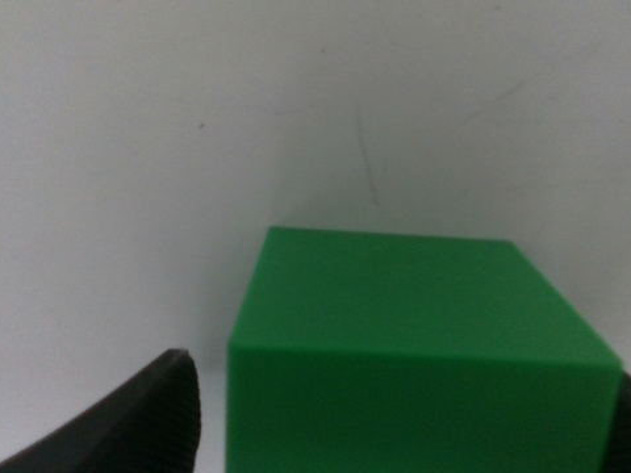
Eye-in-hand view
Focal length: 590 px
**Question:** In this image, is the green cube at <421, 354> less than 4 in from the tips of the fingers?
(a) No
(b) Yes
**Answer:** (b)

